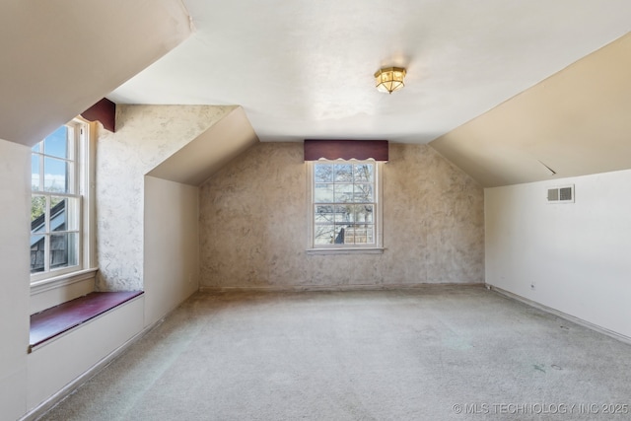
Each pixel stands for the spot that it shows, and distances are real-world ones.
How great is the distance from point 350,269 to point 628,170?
3528mm

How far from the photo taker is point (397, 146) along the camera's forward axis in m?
5.30

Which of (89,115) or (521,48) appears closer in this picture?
(521,48)

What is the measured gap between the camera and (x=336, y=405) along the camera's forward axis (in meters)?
2.13

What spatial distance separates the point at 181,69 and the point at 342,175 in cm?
325

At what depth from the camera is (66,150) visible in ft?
9.87

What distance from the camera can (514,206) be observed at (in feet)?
15.4

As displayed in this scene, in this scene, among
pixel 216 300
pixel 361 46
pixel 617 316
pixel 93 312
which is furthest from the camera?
pixel 216 300

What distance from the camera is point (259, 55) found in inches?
91.2

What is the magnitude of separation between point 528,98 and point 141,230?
13.0 feet

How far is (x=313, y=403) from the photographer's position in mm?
2156

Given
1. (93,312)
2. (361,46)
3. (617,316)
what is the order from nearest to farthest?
(361,46)
(93,312)
(617,316)

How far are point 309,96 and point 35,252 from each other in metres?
2.70

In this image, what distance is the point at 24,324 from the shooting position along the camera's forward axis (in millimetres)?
1966

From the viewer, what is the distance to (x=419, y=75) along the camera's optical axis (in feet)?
8.64

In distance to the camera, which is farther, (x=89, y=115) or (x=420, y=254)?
(x=420, y=254)

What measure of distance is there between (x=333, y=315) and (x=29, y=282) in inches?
115

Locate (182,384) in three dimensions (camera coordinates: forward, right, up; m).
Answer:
(2.39, -0.99, -1.29)

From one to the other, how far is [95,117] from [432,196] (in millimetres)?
4657

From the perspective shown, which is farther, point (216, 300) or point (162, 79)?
point (216, 300)

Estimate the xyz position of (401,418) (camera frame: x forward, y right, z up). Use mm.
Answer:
(1993, 535, -1290)

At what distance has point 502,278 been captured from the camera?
4961 millimetres

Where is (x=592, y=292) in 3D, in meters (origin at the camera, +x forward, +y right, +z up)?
(3.46, 2.97, -0.88)
